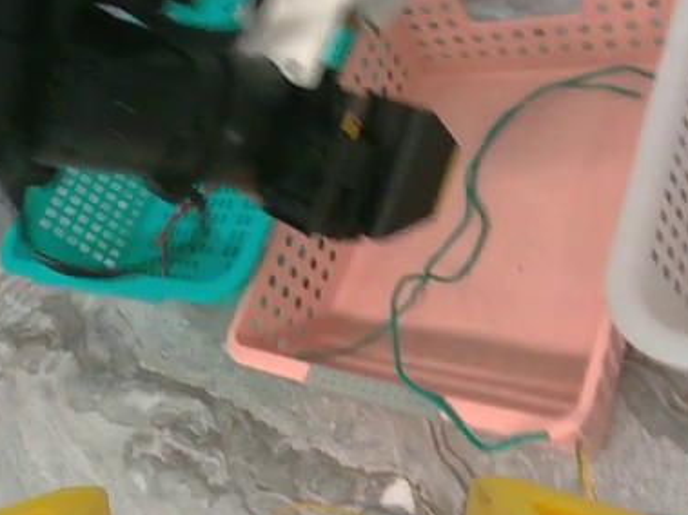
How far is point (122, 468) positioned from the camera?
518 millimetres

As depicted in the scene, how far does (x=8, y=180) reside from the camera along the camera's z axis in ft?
0.696

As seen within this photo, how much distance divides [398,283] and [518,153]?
122mm

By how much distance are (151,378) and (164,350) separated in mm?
24

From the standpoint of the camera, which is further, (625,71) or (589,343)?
(625,71)

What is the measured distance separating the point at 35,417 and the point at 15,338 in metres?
0.104

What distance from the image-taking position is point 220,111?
25.6cm

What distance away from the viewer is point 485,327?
1.456ft

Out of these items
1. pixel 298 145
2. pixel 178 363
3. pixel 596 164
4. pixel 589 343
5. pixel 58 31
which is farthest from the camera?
pixel 178 363

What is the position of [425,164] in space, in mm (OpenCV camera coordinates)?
(34, -40, 306)

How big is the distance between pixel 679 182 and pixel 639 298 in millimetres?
75

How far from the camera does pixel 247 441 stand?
18.94 inches

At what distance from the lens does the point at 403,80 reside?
21.90 inches

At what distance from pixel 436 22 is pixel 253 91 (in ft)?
0.957

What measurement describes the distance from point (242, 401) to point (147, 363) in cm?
10.4

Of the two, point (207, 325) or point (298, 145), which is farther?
point (207, 325)

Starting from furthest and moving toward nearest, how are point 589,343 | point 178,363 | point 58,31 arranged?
point 178,363 → point 589,343 → point 58,31

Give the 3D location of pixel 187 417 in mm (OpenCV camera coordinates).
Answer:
(-115, 118, 513)

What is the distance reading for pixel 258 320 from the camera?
43.9 centimetres

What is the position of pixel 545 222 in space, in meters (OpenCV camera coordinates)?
(0.126, -0.023, 0.461)

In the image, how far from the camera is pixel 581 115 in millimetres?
490

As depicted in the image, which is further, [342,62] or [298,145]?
[342,62]

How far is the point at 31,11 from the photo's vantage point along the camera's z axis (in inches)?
7.74
